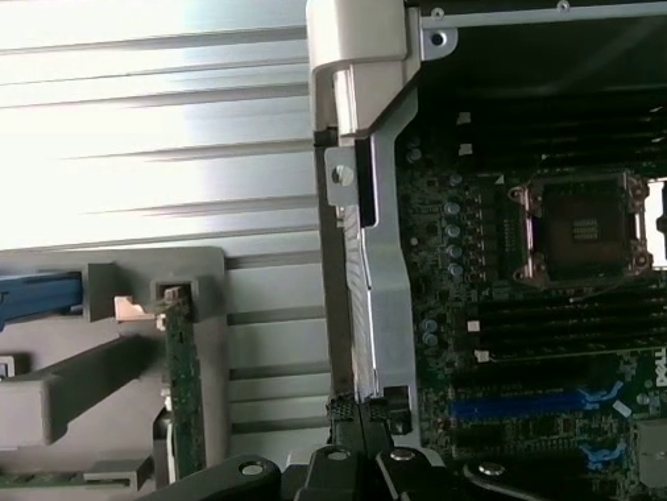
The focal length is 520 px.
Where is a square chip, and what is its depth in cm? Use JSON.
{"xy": [584, 220], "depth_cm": 35.2}
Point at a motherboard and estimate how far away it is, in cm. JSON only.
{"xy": [578, 245], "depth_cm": 35.2}
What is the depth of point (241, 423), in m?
0.375
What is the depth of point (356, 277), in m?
0.267
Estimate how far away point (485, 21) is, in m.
0.202
